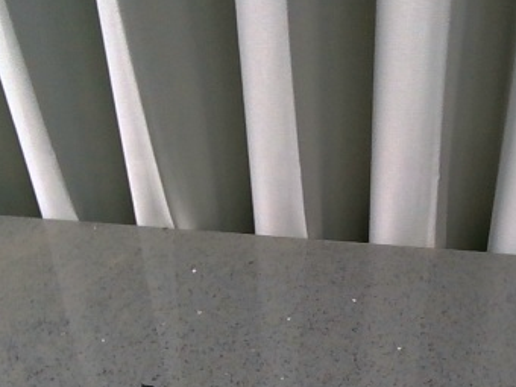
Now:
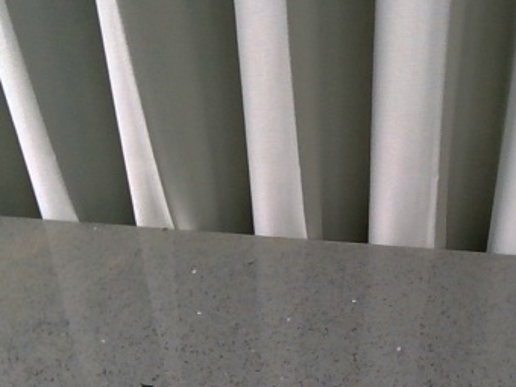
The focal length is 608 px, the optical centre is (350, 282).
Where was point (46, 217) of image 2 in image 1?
[46, 216]
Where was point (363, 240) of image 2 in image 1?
[364, 239]
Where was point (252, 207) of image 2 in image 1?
[253, 206]
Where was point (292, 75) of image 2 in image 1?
[292, 74]
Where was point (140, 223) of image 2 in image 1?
[140, 223]
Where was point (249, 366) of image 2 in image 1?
[249, 366]
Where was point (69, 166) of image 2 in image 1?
[69, 165]
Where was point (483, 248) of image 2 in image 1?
[484, 247]
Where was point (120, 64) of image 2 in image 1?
[120, 63]
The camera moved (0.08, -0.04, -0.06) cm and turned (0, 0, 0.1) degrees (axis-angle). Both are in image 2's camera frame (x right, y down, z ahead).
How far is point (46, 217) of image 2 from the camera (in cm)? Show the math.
In image 1: (46, 216)
Lens distortion: small
With the camera's turn undone = (46, 216) rotated by (0, 0, -0.1) degrees = (46, 217)
Disparity in x = 46 − 46 = 0 px, too small to triangulate
Estimated depth ≈ 71.7 cm
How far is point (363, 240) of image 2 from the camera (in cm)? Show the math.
In image 1: (364, 239)
Lens distortion: small
With the camera's turn undone = (364, 239) rotated by (0, 0, -0.1) degrees = (364, 239)
Disparity in x = 364 − 363 = 1 px, too small to triangulate
Estimated depth ≈ 71.1 cm
